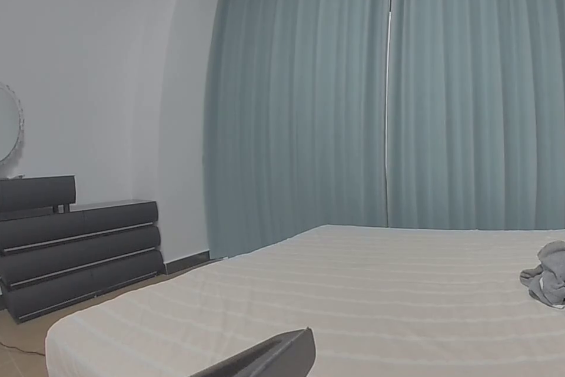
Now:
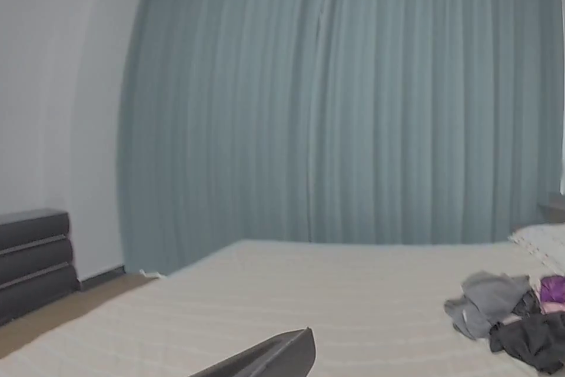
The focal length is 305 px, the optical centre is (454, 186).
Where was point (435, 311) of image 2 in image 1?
[511, 282]
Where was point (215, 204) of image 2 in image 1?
[296, 193]
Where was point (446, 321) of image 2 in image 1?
[523, 289]
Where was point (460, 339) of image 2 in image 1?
[537, 304]
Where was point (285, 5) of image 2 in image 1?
[355, 7]
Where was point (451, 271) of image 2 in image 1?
[526, 250]
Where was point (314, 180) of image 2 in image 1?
[390, 169]
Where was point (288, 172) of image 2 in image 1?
[365, 162]
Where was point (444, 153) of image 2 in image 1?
[516, 140]
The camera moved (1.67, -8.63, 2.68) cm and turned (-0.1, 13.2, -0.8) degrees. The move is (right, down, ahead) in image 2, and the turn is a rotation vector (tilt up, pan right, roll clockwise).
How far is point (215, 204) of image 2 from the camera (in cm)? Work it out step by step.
Same point in image 1: (296, 193)
Lens distortion: too large to triangulate
Estimated depth: about 169.9 cm
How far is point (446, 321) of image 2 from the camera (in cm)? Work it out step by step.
Same point in image 1: (523, 289)
Lens distortion: too large to triangulate
Estimated depth: about 79.3 cm
